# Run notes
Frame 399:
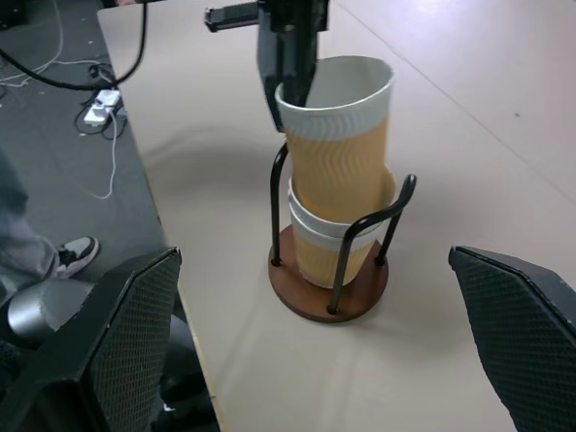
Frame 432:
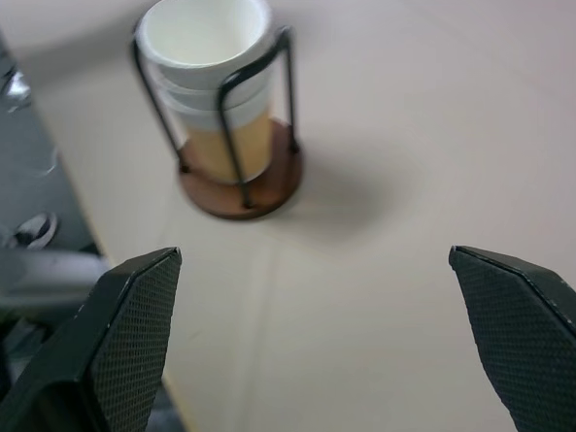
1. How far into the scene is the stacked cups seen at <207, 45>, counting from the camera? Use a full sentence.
Looking through the camera, the stacked cups seen at <207, 45> is about 22.0 centimetres away.
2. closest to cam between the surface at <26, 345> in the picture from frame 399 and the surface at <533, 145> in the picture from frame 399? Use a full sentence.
Comparing the surface at <26, 345> in the picture from frame 399 and the surface at <533, 145> in the picture from frame 399, the smaller distance from the camera belongs to the surface at <26, 345> in the picture from frame 399.
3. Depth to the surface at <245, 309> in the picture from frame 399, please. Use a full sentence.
Looking through the camera, the surface at <245, 309> in the picture from frame 399 is about 31.1 centimetres away.
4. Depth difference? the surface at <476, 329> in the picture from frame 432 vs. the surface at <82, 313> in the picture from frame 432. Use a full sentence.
Seen from the camera, the surface at <476, 329> in the picture from frame 432 lies further off than the surface at <82, 313> in the picture from frame 432 by about 2.7 centimetres.
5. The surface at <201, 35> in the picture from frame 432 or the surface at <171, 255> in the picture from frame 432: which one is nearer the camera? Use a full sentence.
The nearer to the camera, of the surface at <201, 35> in the picture from frame 432 and the surface at <171, 255> in the picture from frame 432, is the surface at <171, 255> in the picture from frame 432.
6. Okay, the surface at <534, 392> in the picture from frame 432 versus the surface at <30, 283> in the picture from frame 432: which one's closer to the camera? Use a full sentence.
Of the surface at <30, 283> in the picture from frame 432 and the surface at <534, 392> in the picture from frame 432, the one nearer the lens is the surface at <534, 392> in the picture from frame 432.
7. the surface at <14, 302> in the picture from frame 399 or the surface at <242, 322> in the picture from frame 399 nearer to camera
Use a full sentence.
Between the surface at <242, 322> in the picture from frame 399 and the surface at <14, 302> in the picture from frame 399, the nearer to the camera turns out to be the surface at <242, 322> in the picture from frame 399.
